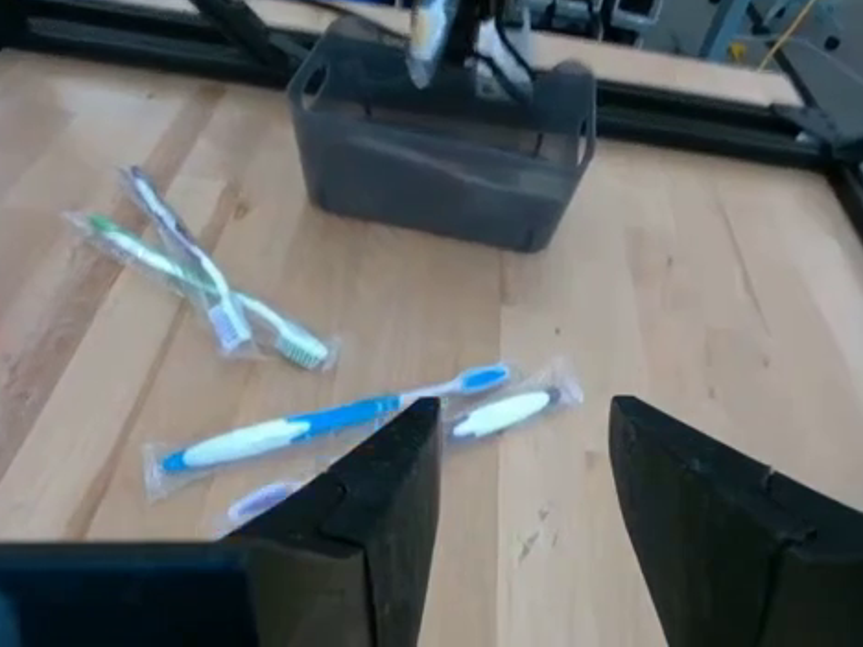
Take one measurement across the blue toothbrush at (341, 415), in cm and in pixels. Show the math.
Physical span ≈ 18.6 cm
Edges: (160, 465), (509, 370)
Span in the image = √((509 − 160)² + (465 − 370)²) = 362 px
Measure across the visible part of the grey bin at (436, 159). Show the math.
Physical span ≈ 18.4 cm
Edges: (290, 104), (586, 165)
Span in the image = √((586 − 290)² + (165 − 104)²) = 302 px
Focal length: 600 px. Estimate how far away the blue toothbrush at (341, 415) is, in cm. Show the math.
Distance = focal length × physical span ÷ span in the image = 600 × 18.6 ÷ 362 = 30.8 cm
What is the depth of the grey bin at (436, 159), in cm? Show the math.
Distance = focal length × physical span ÷ span in the image = 600 × 18.4 ÷ 302 = 36.6 cm
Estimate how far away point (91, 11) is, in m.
0.503
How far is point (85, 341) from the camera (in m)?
0.324
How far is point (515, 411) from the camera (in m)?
0.332
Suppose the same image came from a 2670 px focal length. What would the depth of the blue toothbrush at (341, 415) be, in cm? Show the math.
Distance = focal length × physical span ÷ span in the image = 2670 × 18.6 ÷ 362 = 137.2 cm
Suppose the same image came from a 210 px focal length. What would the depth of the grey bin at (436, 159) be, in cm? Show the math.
Distance = focal length × physical span ÷ span in the image = 210 × 18.4 ÷ 302 = 12.8 cm
